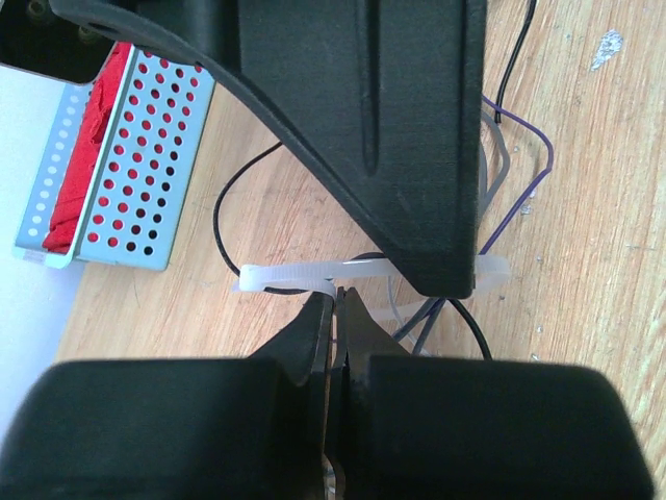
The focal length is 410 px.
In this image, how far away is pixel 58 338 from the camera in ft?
1.793

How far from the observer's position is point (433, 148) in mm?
91

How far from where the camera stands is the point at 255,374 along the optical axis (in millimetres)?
34

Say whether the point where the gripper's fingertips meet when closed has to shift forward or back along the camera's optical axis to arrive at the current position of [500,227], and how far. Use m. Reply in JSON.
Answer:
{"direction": "forward", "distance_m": 0.034}

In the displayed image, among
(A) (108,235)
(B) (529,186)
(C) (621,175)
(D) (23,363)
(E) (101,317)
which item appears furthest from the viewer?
(D) (23,363)

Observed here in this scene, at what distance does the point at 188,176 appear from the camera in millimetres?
386

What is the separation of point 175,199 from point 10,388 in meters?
0.373

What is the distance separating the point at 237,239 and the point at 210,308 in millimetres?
58

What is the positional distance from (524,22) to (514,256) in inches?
4.63

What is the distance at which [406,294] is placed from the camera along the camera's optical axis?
8.19 inches

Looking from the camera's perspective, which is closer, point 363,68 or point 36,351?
point 363,68

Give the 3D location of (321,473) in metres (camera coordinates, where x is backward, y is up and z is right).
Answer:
(-0.076, -0.042, -0.002)

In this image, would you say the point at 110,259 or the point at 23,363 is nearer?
the point at 110,259

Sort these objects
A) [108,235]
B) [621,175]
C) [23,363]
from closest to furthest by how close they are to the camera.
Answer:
[621,175]
[108,235]
[23,363]

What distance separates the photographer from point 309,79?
3.75 inches

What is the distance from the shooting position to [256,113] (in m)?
0.098

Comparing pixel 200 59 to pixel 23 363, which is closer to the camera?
pixel 200 59

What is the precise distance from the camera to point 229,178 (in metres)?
0.345

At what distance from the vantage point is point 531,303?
168mm

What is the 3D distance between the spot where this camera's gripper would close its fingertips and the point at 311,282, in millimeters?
11

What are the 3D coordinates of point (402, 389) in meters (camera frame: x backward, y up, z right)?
(-0.033, -0.011, 0.006)

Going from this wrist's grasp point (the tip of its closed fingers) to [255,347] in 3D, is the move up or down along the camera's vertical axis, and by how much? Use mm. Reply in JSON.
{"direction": "down", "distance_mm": 46}

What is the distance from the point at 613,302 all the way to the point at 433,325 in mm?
73

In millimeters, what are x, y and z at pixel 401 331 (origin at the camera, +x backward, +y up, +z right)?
(-200, -39, 33)

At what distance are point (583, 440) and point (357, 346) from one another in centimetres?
6.0

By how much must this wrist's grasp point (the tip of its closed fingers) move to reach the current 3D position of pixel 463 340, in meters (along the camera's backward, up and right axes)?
(-0.033, -0.022, 0.065)

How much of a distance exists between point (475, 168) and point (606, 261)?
0.101m
